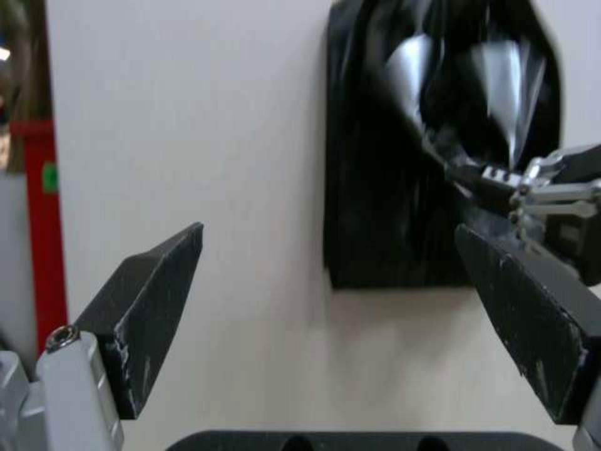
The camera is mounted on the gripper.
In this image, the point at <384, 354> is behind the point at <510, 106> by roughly 16.4cm.
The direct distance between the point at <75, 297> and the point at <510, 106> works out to 67.7cm.
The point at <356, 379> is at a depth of 54.5cm.
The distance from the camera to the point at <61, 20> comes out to 46.6cm.
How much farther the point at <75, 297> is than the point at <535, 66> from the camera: 11.2cm.
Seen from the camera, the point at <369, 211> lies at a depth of 43.5cm.
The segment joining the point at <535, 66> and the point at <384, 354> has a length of 39.1cm.
